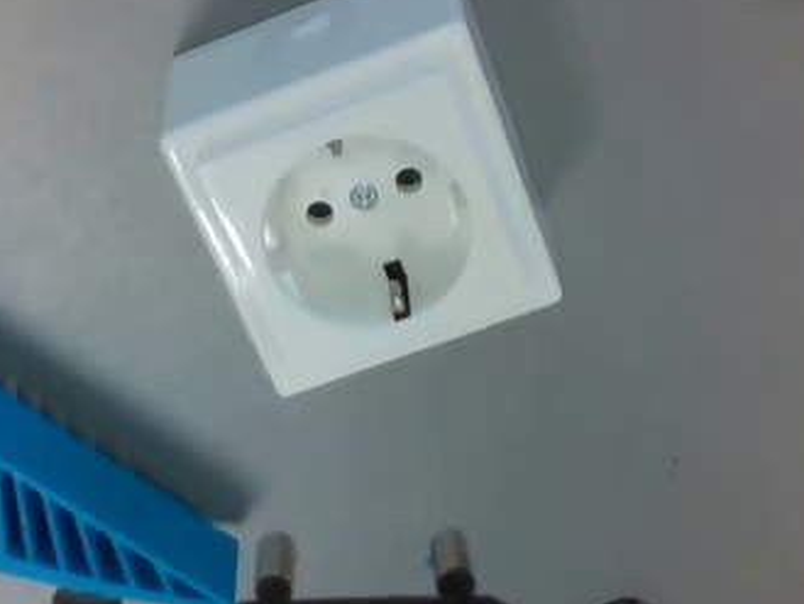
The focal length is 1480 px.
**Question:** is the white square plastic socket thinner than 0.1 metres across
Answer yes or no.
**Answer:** yes

